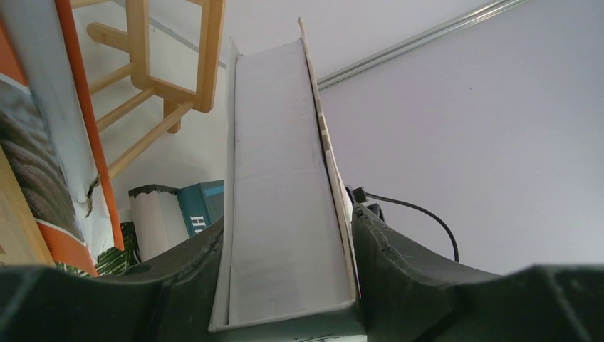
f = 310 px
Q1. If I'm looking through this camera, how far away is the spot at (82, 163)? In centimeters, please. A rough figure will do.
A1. Approximately 20 centimeters

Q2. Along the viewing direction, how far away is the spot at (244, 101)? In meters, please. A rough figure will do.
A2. Approximately 0.15 meters

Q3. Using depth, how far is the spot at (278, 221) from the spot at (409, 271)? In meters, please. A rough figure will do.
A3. Approximately 0.05 meters

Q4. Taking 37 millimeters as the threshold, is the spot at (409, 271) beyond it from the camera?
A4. Yes

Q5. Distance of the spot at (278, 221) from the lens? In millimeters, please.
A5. Approximately 109 millimeters

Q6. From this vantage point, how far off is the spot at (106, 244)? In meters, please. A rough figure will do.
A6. Approximately 0.27 meters

